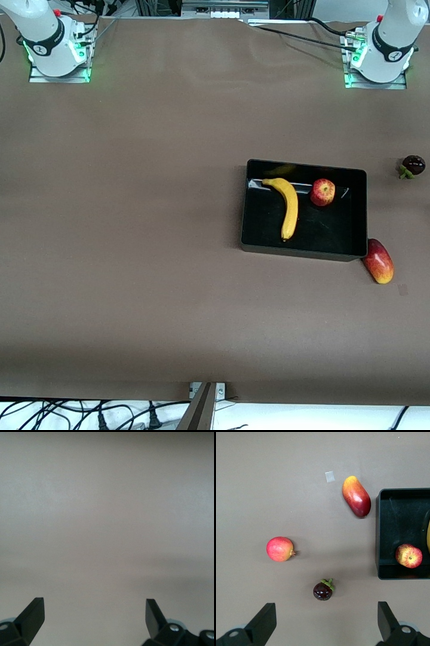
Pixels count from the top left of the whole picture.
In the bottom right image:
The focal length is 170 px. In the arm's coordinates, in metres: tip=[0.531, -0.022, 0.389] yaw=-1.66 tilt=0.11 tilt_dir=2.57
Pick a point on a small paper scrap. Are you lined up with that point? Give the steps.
Small paper scrap: at (330, 476)
Where the gripper would land: (341, 537)
Error right in the picture ≈ -0.033 m
Error up in the picture ≈ 0.190 m
Picture right, in the arm's axes = (cos(yaw), sin(yaw)) = (cos(-1.66), sin(-1.66)) = (-0.089, -0.996)
Picture up, in the arm's axes = (-sin(yaw), cos(yaw)) = (0.996, -0.089)
Move = error right × picture right + error up × picture up = -0.033 × (-0.089, -0.996) + 0.190 × (0.996, -0.089) = (0.192, 0.016) m
Goal = tip + move = (0.531, -0.022) + (0.192, 0.016) = (0.723, -0.006) m
Length of the move = √(0.192² + 0.016²) = 0.193 m
Lined up (within 0.02 m)? 0.193 ≥ 0.02, so no
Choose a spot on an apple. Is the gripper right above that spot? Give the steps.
Apple: at (409, 556)
Where the gripper would land: (341, 537)
Error right in the picture ≈ 0.195 m
Error up in the picture ≈ -0.045 m
Picture right, in the arm's axes = (cos(yaw), sin(yaw)) = (cos(-1.66), sin(-1.66)) = (-0.089, -0.996)
Picture up, in the arm's axes = (-sin(yaw), cos(yaw)) = (0.996, -0.089)
Move = error right × picture right + error up × picture up = 0.195 × (-0.089, -0.996) + (-0.045) × (0.996, -0.089) = (-0.062, -0.190) m
Goal = tip + move = (0.531, -0.022) + (-0.062, -0.190) = (0.469, -0.212) m
Length of the move = √((-0.062)² + (-0.190)²) = 0.200 m
Lined up (within 0.02 m)? 0.200 ≥ 0.02, so no
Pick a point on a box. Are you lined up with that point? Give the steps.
Box: at (378, 539)
Where the gripper would land: (341, 537)
Error right in the picture ≈ 0.103 m
Error up in the picture ≈ 0.009 m
Picture right, in the arm's axes = (cos(yaw), sin(yaw)) = (cos(-1.66), sin(-1.66)) = (-0.089, -0.996)
Picture up, in the arm's axes = (-sin(yaw), cos(yaw)) = (0.996, -0.089)
Move = error right × picture right + error up × picture up = 0.103 × (-0.089, -0.996) + 0.009 × (0.996, -0.089) = (0.000, -0.103) m
Goal = tip + move = (0.531, -0.022) + (0.000, -0.103) = (0.531, -0.125) m
Length of the move = √(0.000² + (-0.103)²) = 0.103 m
Lined up (within 0.02 m)? 0.103 ≥ 0.02, so no
